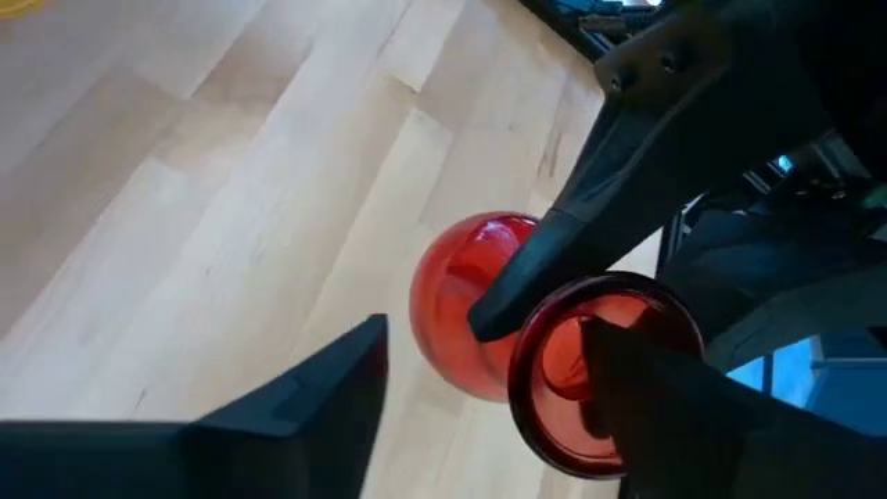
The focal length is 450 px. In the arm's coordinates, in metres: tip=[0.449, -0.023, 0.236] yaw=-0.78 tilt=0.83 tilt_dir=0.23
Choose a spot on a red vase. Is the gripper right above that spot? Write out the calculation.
Red vase: pixel (524, 369)
Going straight down, the gripper lands at: (488, 332)
Offset right in the image ~ 0.003 m
Offset up in the image ~ -0.010 m
Image right, in the arm's axes = (cos(yaw), sin(yaw)) = (cos(-0.78), sin(-0.78)) = (0.711, -0.703)
Image up, in the arm's axes = (-sin(yaw), cos(yaw)) = (0.703, 0.711)
Move = offset right * image right + offset up * image up = 0.003 * (0.711, -0.703) + (-0.010) * (0.703, 0.711) = (-0.005, -0.009) m
Goal = tip + move = (0.449, -0.023) + (-0.005, -0.009) = (0.444, -0.032) m
Distance to move = sqrt((-0.005)**2 + (-0.009)**2) = 0.010 m
Lined up (within 0.02 m)? 0.010 < 0.02, so yes
